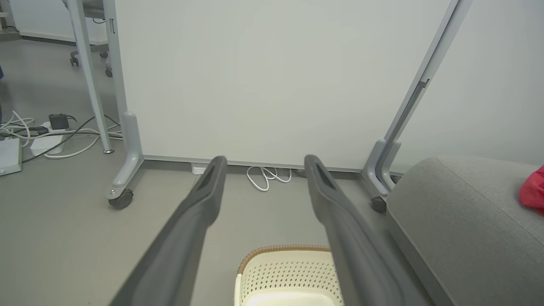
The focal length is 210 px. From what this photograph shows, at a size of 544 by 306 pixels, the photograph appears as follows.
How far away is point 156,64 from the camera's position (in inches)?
23.82

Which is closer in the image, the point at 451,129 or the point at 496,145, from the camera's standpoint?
the point at 451,129

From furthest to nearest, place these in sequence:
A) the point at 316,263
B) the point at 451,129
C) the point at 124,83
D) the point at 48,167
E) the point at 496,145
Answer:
the point at 496,145, the point at 451,129, the point at 48,167, the point at 124,83, the point at 316,263

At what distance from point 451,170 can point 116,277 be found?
881 millimetres

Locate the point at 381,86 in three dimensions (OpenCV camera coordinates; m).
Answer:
(0.393, -0.217, 0.743)

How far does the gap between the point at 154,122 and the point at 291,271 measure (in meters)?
0.623

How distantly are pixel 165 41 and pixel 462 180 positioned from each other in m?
0.864

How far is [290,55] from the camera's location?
64.6 centimetres

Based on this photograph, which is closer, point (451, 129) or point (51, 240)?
point (51, 240)

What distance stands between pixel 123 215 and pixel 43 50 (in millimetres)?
2405

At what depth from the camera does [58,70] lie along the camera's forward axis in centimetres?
152.4

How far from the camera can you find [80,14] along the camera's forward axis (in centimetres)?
62.1

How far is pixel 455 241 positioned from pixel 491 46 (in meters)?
0.727

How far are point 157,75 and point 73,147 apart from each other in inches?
22.59

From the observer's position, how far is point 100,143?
35.19 inches

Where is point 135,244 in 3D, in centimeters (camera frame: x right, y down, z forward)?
(-37.3, 26.7, 55.0)

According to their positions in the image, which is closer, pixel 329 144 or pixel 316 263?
pixel 316 263

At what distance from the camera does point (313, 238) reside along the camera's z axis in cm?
67.8

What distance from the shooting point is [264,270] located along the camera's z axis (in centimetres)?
47.0

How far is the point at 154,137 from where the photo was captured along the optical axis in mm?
727

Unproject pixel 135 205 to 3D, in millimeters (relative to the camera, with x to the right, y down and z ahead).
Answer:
(-441, 191, 656)

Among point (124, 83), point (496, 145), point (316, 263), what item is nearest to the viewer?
point (316, 263)

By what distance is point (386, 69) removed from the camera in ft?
2.340
